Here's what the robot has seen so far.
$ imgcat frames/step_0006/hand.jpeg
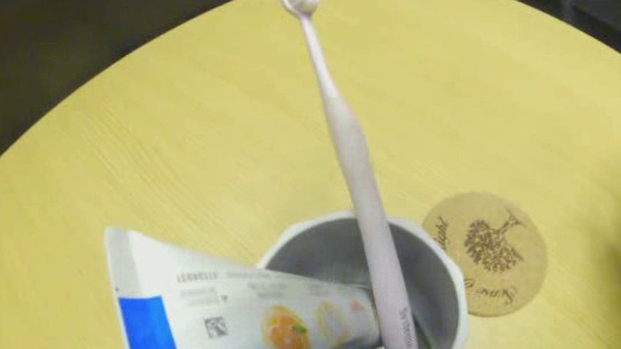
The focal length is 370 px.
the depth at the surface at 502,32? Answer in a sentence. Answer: The distance between the lens and the surface at 502,32 is 46.1 centimeters.
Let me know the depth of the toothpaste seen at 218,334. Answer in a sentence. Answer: Relative to the camera, the toothpaste seen at 218,334 sits at a depth of 6.7 centimeters.
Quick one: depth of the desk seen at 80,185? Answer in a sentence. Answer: The distance between the lens and the desk seen at 80,185 is 34.4 centimeters.
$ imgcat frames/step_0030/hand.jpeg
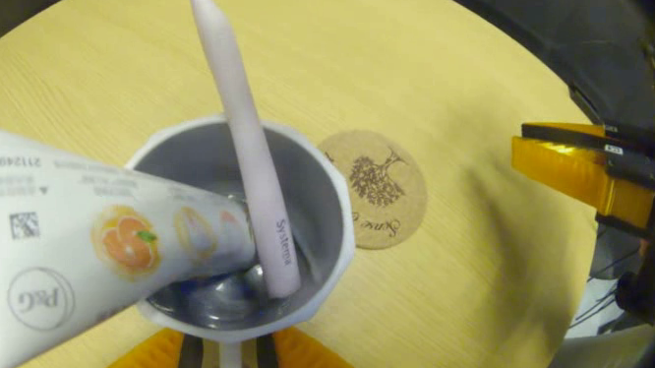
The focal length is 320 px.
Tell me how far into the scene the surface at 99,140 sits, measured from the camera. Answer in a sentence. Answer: The camera sees the surface at 99,140 at a depth of 21.8 centimeters.
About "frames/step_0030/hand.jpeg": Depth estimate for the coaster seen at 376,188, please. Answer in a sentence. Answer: In camera coordinates, the coaster seen at 376,188 has a depth of 25.9 centimeters.
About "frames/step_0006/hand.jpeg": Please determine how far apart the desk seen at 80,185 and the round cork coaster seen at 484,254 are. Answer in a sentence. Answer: The round cork coaster seen at 484,254 lies at a distance from the desk seen at 80,185 of about 40.0 centimeters.
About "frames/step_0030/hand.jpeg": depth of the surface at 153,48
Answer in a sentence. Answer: The z-distance from the camera to the surface at 153,48 is 28.0 centimeters.
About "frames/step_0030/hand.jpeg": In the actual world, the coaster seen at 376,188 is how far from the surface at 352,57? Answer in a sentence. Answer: The distance separating the coaster seen at 376,188 and the surface at 352,57 is roughly 18.4 centimeters.
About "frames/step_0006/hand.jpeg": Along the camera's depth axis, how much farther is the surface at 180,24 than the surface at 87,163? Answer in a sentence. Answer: Along the optical axis, the surface at 180,24 is offset behind the surface at 87,163 by 16.8 centimeters.
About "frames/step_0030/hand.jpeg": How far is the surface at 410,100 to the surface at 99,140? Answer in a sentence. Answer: The segment joining the surface at 410,100 and the surface at 99,140 has a length of 31.5 centimeters.
